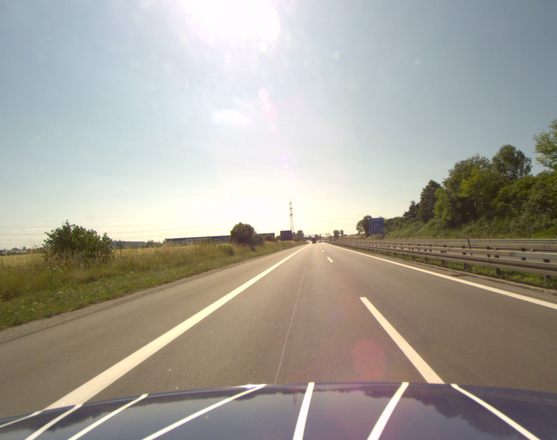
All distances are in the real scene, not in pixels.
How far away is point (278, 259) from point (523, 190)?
31.1m

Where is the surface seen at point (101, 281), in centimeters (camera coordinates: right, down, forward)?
(-692, 253, 1187)

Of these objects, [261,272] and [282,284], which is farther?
[261,272]

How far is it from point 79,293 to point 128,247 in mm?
7330

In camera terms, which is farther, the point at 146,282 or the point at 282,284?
the point at 146,282

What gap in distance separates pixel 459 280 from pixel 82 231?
1565 centimetres

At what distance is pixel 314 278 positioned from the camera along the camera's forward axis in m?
11.4

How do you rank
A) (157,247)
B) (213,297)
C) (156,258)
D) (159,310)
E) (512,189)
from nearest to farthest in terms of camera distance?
(159,310)
(213,297)
(156,258)
(157,247)
(512,189)

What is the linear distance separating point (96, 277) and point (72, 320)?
216 inches

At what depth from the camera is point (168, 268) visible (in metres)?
16.9

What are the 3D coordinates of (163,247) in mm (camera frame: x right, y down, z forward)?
(-7803, 1982, 20427)

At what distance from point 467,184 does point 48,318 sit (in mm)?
48083

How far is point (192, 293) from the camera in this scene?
9.65 metres

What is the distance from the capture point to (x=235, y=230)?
131 ft

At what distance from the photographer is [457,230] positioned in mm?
44579

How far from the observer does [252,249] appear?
126ft

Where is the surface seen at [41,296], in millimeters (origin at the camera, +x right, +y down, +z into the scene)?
(-7019, 2357, 9148)

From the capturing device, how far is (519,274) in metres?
6.94

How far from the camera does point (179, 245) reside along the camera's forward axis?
878 inches

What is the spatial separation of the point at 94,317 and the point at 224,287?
4.23 meters

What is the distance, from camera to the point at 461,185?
1721 inches

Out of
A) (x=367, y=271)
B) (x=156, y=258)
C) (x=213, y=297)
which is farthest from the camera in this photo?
(x=156, y=258)

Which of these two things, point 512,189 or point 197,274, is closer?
point 197,274
